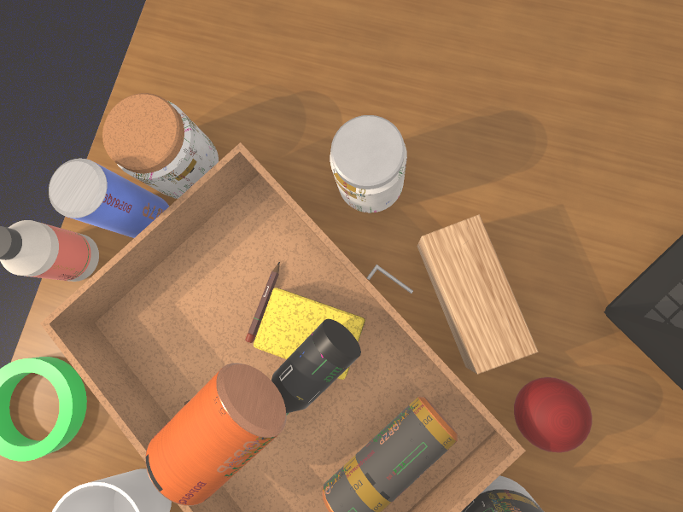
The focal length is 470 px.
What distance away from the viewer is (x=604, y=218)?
0.491m

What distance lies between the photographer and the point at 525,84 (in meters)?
0.517

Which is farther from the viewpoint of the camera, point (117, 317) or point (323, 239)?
point (117, 317)

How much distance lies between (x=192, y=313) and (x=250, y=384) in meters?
0.145

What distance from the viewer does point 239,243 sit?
52.0cm

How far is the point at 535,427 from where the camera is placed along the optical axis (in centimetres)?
41.7

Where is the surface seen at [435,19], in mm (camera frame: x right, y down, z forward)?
(107, -270, 536)

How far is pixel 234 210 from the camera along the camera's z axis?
52.5 centimetres

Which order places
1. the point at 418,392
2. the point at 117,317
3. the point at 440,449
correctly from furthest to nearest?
the point at 117,317 → the point at 418,392 → the point at 440,449

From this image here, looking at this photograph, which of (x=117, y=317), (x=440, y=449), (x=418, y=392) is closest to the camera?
(x=440, y=449)

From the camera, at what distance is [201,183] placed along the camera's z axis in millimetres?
456

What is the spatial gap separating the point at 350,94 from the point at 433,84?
3.66 inches

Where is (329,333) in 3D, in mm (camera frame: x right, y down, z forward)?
(-10, 70, 427)

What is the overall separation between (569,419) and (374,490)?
7.16 inches

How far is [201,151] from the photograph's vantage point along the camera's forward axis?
0.480 meters

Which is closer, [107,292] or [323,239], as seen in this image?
[323,239]

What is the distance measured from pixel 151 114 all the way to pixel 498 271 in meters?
0.353

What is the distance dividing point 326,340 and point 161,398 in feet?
0.702

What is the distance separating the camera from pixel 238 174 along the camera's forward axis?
1.618 feet

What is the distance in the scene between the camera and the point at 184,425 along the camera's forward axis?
1.273 ft

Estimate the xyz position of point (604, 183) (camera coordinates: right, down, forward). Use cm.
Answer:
(27.7, -7.7, 49.6)

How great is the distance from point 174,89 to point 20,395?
1.272 ft

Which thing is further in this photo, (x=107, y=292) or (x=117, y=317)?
(x=117, y=317)
